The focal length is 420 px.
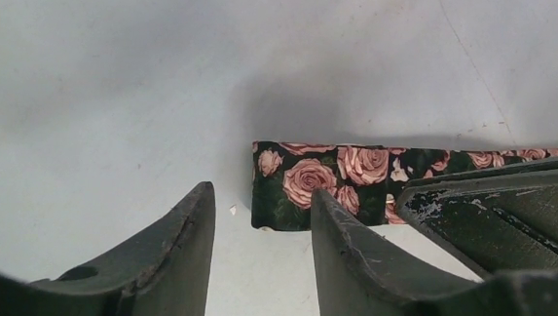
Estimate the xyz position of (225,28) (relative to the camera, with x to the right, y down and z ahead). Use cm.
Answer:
(-2.4, -5.9, 18.9)

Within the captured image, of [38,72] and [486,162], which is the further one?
[486,162]

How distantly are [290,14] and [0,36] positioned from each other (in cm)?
12.4

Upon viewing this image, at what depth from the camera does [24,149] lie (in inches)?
6.16

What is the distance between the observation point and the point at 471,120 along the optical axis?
0.938 ft

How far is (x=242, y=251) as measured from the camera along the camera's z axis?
8.36 inches

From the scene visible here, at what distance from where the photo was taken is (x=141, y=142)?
7.01 inches

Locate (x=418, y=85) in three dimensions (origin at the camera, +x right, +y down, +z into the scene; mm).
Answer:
(84, -44, 256)

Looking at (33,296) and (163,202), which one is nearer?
(33,296)

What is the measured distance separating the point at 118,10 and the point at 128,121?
45 mm

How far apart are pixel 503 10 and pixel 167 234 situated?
28.5 centimetres

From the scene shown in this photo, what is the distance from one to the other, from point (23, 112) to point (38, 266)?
62mm

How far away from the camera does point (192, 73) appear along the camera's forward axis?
0.184m

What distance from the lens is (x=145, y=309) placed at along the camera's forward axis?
62 millimetres

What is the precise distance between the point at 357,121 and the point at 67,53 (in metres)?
0.149

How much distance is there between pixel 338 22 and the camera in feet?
0.718

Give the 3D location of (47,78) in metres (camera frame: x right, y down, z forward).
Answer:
(-0.089, -0.030, 0.156)

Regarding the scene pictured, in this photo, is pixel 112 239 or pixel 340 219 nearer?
pixel 340 219

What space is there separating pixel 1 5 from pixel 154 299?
0.446ft

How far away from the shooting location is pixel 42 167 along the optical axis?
16.0 centimetres

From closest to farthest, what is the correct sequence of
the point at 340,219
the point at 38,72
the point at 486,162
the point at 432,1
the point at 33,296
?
the point at 33,296 < the point at 340,219 < the point at 38,72 < the point at 432,1 < the point at 486,162

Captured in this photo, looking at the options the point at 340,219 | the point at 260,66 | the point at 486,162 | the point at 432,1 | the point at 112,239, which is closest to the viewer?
the point at 340,219

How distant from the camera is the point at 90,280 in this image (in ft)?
0.228
